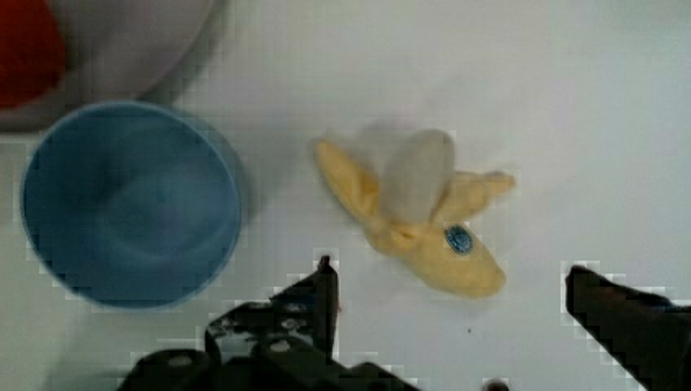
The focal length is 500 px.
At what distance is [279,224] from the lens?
319 millimetres

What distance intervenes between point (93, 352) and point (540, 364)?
27.0cm

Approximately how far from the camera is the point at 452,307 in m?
0.305

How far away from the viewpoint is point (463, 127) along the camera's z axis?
0.320 meters

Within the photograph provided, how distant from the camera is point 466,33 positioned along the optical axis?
32.2 cm

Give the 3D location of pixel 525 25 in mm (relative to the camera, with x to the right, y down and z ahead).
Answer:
(109, -105, 321)

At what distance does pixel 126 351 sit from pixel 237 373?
0.250 m

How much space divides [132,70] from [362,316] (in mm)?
205

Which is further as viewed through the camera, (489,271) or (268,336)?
(489,271)

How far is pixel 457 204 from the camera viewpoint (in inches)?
11.65

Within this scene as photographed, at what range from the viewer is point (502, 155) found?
1.038ft

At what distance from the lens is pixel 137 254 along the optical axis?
301mm

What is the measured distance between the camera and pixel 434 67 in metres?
0.322

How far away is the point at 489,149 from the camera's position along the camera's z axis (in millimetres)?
317

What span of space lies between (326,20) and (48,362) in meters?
0.276

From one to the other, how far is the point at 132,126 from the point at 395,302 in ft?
0.612

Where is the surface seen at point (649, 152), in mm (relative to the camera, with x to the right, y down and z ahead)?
(181, -23, 309)

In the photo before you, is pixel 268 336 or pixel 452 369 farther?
pixel 452 369

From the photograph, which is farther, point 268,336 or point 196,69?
point 196,69

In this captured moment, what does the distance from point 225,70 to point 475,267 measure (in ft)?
0.653

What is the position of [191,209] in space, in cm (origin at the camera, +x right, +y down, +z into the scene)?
(-9.9, 1.2, 30.6)
